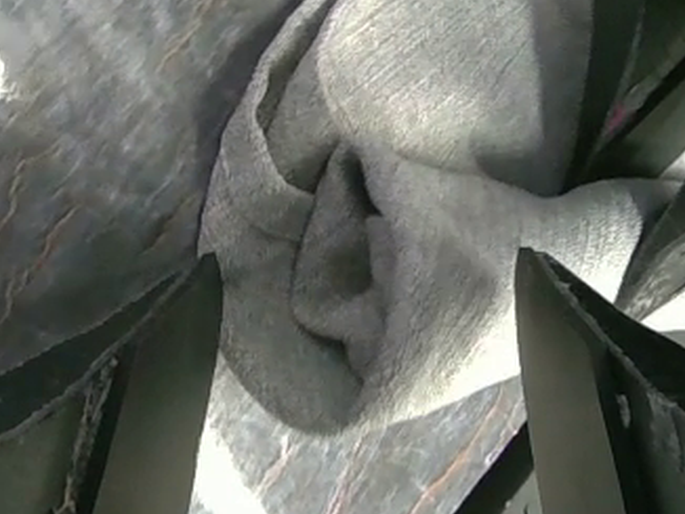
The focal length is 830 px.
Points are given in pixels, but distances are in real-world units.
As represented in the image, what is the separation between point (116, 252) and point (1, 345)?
0.023 metres

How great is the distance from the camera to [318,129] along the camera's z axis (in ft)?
0.543

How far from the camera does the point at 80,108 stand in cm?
12.8

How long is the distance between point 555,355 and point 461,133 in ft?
0.306

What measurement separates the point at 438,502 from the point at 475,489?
0.95 inches

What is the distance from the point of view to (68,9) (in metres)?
0.122

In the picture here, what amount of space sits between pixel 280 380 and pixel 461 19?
91 millimetres

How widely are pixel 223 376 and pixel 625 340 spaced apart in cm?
8.9

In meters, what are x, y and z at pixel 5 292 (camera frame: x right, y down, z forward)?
(-0.052, 0.005, 0.129)

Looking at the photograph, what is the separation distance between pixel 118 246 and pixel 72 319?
0.046ft

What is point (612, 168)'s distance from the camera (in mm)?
214

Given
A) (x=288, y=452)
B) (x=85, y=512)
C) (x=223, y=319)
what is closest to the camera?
(x=85, y=512)

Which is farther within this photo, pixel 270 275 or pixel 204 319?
pixel 270 275

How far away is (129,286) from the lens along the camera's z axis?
0.145m

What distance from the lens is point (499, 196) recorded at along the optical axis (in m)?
0.187

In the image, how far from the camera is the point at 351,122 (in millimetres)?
169

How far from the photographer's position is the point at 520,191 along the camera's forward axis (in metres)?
0.195

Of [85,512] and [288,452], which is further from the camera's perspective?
[288,452]

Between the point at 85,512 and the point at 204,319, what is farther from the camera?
the point at 204,319

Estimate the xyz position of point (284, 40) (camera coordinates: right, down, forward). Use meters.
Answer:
(-0.011, -0.041, 0.152)

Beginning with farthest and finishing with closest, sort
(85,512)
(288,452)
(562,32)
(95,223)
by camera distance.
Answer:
(562,32) > (288,452) > (95,223) > (85,512)

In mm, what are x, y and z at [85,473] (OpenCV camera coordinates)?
(-25, 21, 84)

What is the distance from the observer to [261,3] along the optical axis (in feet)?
0.480
